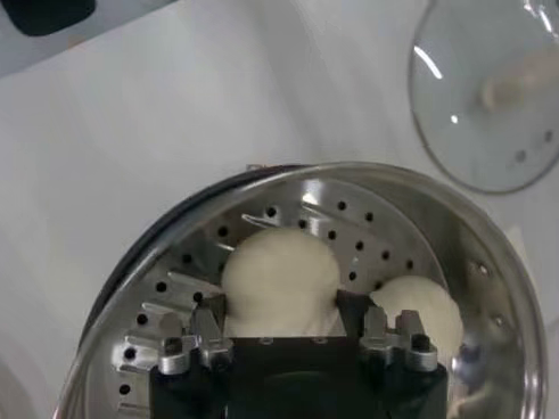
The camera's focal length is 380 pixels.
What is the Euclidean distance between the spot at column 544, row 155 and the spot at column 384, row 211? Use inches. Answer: About 16 inches apart.
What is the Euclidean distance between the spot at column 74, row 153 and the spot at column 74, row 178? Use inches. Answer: About 1 inch apart.
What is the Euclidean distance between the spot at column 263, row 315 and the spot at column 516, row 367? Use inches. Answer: About 7 inches apart.
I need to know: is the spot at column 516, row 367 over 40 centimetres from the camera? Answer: No.
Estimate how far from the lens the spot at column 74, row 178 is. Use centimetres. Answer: It's roughly 35 centimetres from the lens.
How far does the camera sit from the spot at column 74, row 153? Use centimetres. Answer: It's 35 centimetres away.
